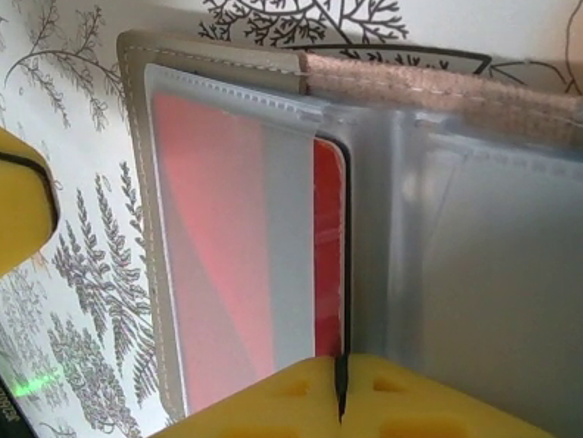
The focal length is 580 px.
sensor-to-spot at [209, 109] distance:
0.111 m.
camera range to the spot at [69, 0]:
0.152 m.
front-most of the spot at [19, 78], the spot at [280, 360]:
The spot at [280, 360].
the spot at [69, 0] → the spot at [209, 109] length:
0.070 m.
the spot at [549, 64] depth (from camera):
0.066 m.
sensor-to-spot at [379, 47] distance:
0.084 m.
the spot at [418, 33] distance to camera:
0.078 m.
